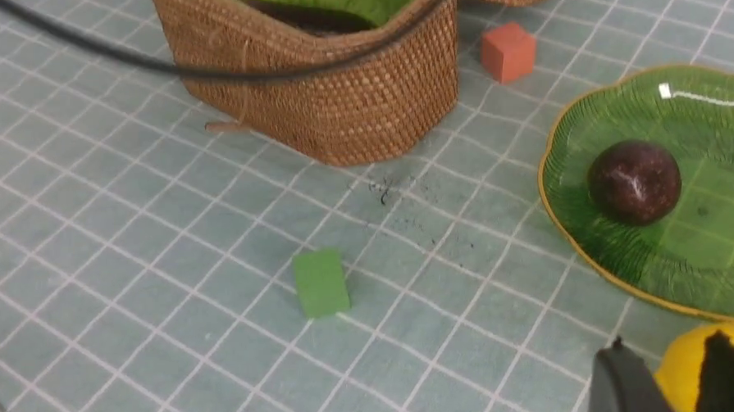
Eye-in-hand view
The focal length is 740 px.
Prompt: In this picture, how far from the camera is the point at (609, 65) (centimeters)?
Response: 70.0 centimeters

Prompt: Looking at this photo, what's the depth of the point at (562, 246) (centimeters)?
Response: 56.4 centimeters

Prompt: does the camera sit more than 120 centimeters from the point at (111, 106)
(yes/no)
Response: no

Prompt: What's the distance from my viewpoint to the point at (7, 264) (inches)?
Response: 24.4 inches

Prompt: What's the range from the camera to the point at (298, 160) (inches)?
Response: 25.9 inches

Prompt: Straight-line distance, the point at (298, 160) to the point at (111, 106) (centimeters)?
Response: 21.4 centimeters

